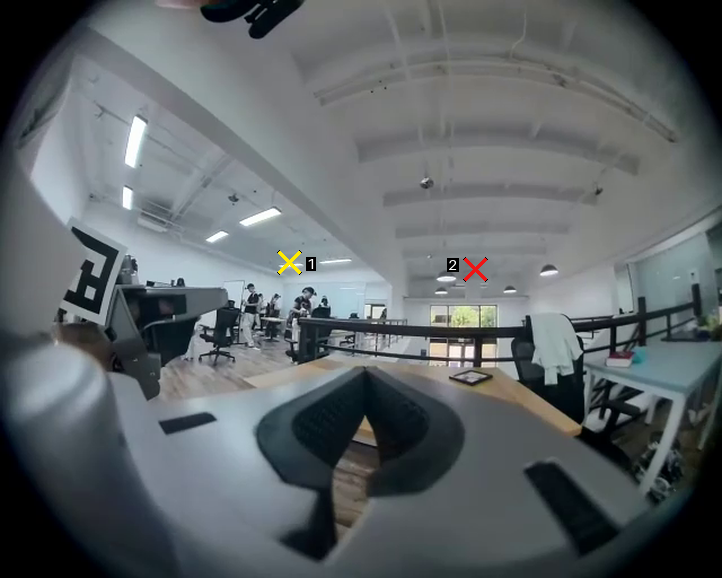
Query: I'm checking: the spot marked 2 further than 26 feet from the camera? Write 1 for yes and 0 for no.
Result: 0
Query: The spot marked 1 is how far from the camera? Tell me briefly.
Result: The camera is 18.9 feet from the spot marked 1.
